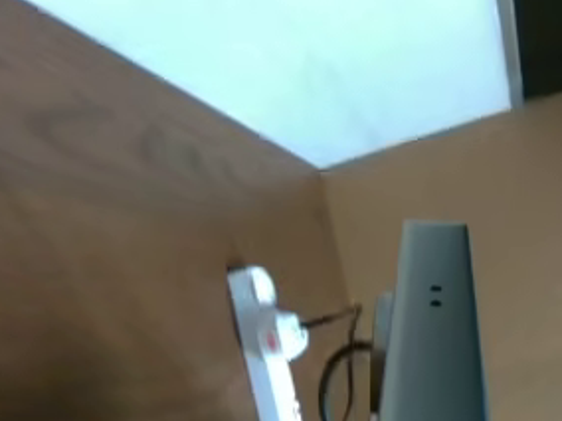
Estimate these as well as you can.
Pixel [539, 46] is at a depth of 92.7 centimeters.
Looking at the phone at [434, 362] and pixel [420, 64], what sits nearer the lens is the phone at [434, 362].
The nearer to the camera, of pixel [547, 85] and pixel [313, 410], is pixel [313, 410].
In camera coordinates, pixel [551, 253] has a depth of 97.2 centimeters.
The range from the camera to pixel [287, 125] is 94.1 centimeters.
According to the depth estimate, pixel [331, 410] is 88.7 centimeters from the camera.
